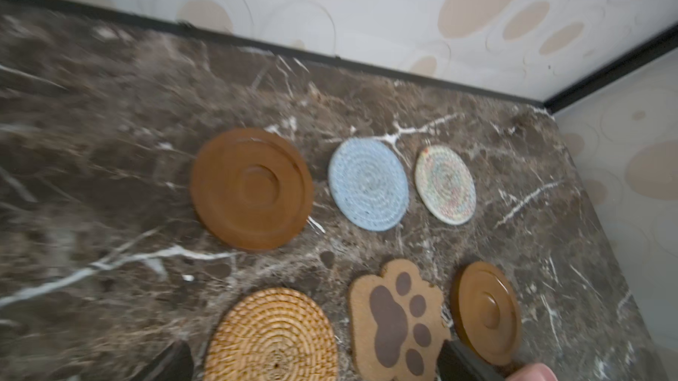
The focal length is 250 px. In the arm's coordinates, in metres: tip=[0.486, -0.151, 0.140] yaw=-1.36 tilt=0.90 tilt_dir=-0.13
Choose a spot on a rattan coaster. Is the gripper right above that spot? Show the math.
Rattan coaster: pixel (271, 359)
Going straight down, the gripper lands at: (256, 338)
Gap right in the picture: about 0.013 m
Gap up in the picture: about -0.015 m
Picture right, in the arm's axes = (cos(yaw), sin(yaw)) = (cos(-1.36), sin(-1.36)) = (0.209, -0.978)
Picture up, in the arm's axes = (-sin(yaw), cos(yaw)) = (0.978, 0.209)
Move = gap right * picture right + gap up * picture up = 0.013 * (0.209, -0.978) + (-0.015) * (0.978, 0.209) = (-0.012, -0.016) m
Target = tip + move = (0.486, -0.151) + (-0.012, -0.016) = (0.474, -0.167) m
Length of the move = sqrt((-0.012)^2 + (-0.016)^2) = 0.02000 m
Lined up (within 0.02 m)? 0.02000 >= 0.02, so no
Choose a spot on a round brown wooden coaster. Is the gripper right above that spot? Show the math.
Round brown wooden coaster: pixel (251, 179)
Going straight down, the gripper lands at: (256, 338)
Gap right in the picture: about -0.014 m
Gap up in the picture: about 0.125 m
Picture right, in the arm's axes = (cos(yaw), sin(yaw)) = (cos(-1.36), sin(-1.36)) = (0.209, -0.978)
Picture up, in the arm's axes = (-sin(yaw), cos(yaw)) = (0.978, 0.209)
Move = gap right * picture right + gap up * picture up = -0.014 * (0.209, -0.978) + 0.125 * (0.978, 0.209) = (0.119, 0.040) m
Target = tip + move = (0.486, -0.151) + (0.119, 0.040) = (0.605, -0.111) m
Length of the move = sqrt(0.119^2 + 0.040^2) = 0.126 m
Lined up (within 0.02 m)? 0.126 >= 0.02, so no
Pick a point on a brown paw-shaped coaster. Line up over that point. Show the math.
Brown paw-shaped coaster: pixel (400, 331)
Going straight down, the gripper lands at: (256, 338)
Gap right in the picture: about 0.141 m
Gap up in the picture: about 0.000 m
Picture right, in the arm's axes = (cos(yaw), sin(yaw)) = (cos(-1.36), sin(-1.36)) = (0.209, -0.978)
Picture up, in the arm's axes = (-sin(yaw), cos(yaw)) = (0.978, 0.209)
Move = gap right * picture right + gap up * picture up = 0.141 * (0.209, -0.978) + 0.000 * (0.978, 0.209) = (0.029, -0.138) m
Target = tip + move = (0.486, -0.151) + (0.029, -0.138) = (0.515, -0.289) m
Length of the move = sqrt(0.029^2 + (-0.138)^2) = 0.141 m
Lined up before the move (within 0.02 m)? 0.141 >= 0.02, so no
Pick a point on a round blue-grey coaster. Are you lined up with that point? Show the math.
Round blue-grey coaster: pixel (365, 173)
Going straight down, the gripper lands at: (256, 338)
Gap right in the picture: about 0.111 m
Gap up in the picture: about 0.156 m
Picture right, in the arm's axes = (cos(yaw), sin(yaw)) = (cos(-1.36), sin(-1.36)) = (0.209, -0.978)
Picture up, in the arm's axes = (-sin(yaw), cos(yaw)) = (0.978, 0.209)
Move = gap right * picture right + gap up * picture up = 0.111 * (0.209, -0.978) + 0.156 * (0.978, 0.209) = (0.176, -0.076) m
Target = tip + move = (0.486, -0.151) + (0.176, -0.076) = (0.662, -0.227) m
Length of the move = sqrt(0.176^2 + (-0.076)^2) = 0.192 m
Lined up (within 0.02 m)? 0.192 >= 0.02, so no
